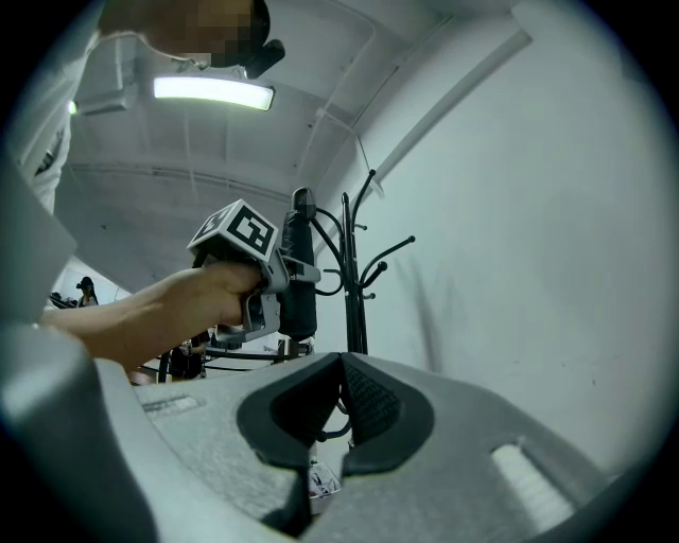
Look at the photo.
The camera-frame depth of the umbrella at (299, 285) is 25.9cm.
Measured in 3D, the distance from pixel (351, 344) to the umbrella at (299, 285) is 19.7cm.
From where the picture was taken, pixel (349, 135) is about 151.0cm away.
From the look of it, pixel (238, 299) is 16.7cm from the camera.
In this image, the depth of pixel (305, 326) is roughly 25.0cm.
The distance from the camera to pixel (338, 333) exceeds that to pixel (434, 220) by 49.0cm.
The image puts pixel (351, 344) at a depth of 35.3cm.
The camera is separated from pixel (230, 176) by 208.1cm.
